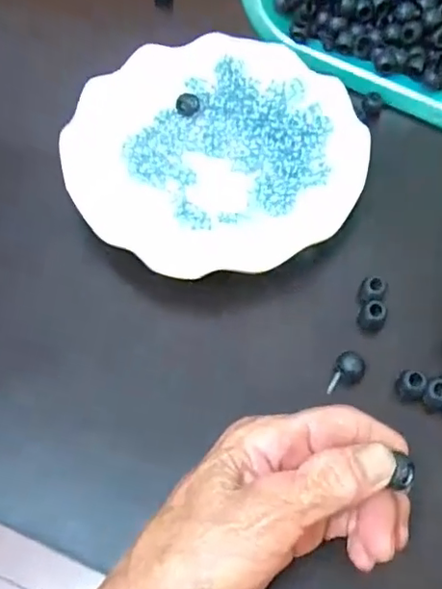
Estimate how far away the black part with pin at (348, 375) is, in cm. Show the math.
Edges: (344, 351), (329, 395)
True span ≈ 2.5 cm
Span in the image = √((344 − 329)² + (395 − 351)²) = 46 px
Focal length ≈ 580 px
Depth = focal length × true span ÷ span in the image = 580 × 2.5 ÷ 46 = 31.5 cm
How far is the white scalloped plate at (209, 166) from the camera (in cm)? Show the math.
Edges: (59, 156), (370, 156)
True span ≈ 19.8 cm
Span in the image = 370 − 59 = 311 px
Depth = focal length × true span ÷ span in the image = 580 × 19.8 ÷ 311 = 36.9 cm
